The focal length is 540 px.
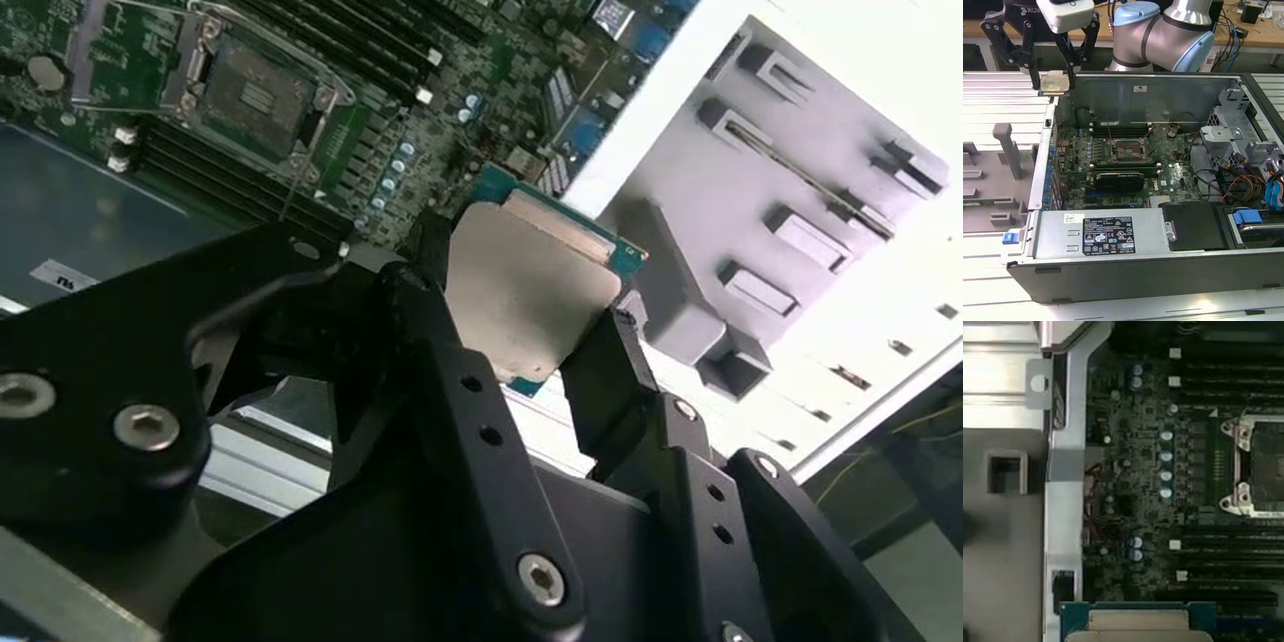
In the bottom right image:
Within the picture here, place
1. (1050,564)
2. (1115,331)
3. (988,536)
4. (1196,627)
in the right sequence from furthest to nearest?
(988,536) > (1115,331) > (1050,564) > (1196,627)

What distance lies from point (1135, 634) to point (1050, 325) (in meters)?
0.154

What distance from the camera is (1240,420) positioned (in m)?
0.396

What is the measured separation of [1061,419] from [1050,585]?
0.078 metres

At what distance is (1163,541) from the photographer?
1.283 ft

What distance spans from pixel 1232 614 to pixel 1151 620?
10.17 inches

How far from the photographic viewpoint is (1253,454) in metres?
0.395

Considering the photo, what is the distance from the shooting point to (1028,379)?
0.255m

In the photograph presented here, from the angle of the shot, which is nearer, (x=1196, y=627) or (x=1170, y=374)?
(x=1196, y=627)

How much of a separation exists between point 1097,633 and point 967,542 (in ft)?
0.890

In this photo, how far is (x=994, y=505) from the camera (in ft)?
1.305

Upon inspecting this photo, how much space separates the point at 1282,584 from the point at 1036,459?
7.97 inches

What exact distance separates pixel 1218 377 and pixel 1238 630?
0.601 ft

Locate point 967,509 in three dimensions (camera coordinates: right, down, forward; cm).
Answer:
(-11.6, 2.1, 39.7)

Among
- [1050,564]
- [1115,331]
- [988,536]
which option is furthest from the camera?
[988,536]

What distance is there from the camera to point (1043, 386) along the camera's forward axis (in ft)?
0.845

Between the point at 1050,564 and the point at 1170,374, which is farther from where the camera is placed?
the point at 1170,374

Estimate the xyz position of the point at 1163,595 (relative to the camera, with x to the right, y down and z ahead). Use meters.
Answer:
(0.029, 0.081, 0.387)

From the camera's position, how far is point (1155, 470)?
1.289 feet

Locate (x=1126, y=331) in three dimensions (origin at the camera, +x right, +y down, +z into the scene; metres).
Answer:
(0.002, -0.105, 0.372)

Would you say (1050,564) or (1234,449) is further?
(1234,449)

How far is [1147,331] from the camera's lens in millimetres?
373

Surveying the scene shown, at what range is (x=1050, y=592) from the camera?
0.783ft
